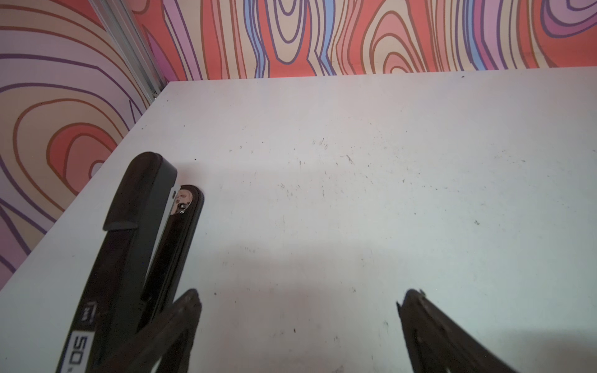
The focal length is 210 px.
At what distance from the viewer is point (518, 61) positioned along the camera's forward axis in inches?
15.37

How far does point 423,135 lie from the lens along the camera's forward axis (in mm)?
273

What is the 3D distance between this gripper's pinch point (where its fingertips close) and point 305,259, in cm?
8.4

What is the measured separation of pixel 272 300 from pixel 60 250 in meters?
0.205

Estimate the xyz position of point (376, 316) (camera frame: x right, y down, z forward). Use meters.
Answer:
(0.055, 0.090, 0.150)

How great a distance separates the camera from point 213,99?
35.1 centimetres

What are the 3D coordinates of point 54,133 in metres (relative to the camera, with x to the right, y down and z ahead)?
(-0.307, -0.059, 0.260)

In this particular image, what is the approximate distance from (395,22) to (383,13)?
0.027 metres

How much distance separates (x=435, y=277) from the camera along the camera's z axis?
6.48 inches

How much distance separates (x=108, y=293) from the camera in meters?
0.126

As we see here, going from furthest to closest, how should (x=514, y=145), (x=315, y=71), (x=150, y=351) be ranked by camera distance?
(x=315, y=71) > (x=514, y=145) > (x=150, y=351)

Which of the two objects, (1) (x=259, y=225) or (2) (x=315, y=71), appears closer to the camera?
(1) (x=259, y=225)

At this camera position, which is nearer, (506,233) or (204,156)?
(506,233)

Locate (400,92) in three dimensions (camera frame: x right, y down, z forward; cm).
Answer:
(16.6, -14.0, 34.2)

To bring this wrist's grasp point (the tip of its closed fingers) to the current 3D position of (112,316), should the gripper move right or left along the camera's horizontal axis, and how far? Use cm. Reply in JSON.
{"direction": "left", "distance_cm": 11.0}

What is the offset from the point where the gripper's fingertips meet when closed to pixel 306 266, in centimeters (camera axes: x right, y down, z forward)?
(0.6, 1.5, 7.9)

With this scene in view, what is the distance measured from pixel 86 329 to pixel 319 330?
138 millimetres

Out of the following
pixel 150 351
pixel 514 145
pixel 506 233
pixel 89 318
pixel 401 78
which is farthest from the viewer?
pixel 401 78

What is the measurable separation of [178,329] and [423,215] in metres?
0.205

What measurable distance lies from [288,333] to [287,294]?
2.4 cm

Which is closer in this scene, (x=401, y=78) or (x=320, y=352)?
(x=320, y=352)

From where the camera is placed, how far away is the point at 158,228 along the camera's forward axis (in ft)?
0.533

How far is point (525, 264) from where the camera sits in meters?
0.168

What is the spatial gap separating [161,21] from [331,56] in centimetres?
30.3

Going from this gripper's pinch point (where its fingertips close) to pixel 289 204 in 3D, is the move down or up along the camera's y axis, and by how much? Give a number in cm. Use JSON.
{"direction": "up", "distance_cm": 3.1}

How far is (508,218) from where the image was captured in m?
0.194

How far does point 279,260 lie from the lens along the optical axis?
7.04 inches
